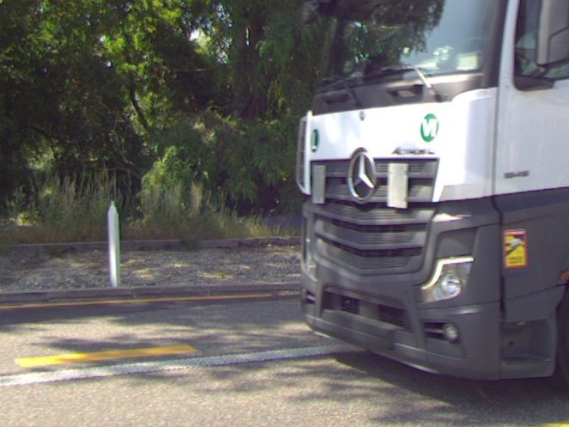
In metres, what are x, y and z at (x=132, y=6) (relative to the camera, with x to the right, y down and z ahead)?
(-4.58, -6.04, 25.78)

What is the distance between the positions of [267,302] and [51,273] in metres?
3.98

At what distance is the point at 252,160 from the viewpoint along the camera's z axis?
19.3 m

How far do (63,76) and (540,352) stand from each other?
1871 centimetres

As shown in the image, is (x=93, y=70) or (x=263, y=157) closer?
(x=263, y=157)

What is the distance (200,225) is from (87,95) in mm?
8199

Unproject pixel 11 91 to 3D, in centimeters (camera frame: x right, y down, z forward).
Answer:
(-733, -318, 2311)

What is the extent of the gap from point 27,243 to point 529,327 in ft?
32.5

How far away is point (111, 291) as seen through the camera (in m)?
10.5

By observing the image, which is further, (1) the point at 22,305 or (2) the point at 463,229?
(1) the point at 22,305

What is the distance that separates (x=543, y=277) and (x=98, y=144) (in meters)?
18.7

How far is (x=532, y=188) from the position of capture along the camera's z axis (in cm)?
600

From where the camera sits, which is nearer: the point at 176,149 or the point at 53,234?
the point at 53,234

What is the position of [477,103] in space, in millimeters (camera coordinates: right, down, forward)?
(1520, -834, 6558)

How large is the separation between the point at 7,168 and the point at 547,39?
1643 centimetres

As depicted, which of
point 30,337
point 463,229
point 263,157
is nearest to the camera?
point 463,229

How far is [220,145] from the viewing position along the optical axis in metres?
19.7

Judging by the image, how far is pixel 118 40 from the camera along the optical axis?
97.7 ft

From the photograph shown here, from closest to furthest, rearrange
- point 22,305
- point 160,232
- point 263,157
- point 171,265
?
point 22,305 → point 171,265 → point 160,232 → point 263,157

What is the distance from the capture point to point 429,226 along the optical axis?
7.03 metres

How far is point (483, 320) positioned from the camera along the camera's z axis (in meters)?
6.64

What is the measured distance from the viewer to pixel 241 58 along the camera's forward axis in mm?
21018

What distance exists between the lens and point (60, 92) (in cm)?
2505
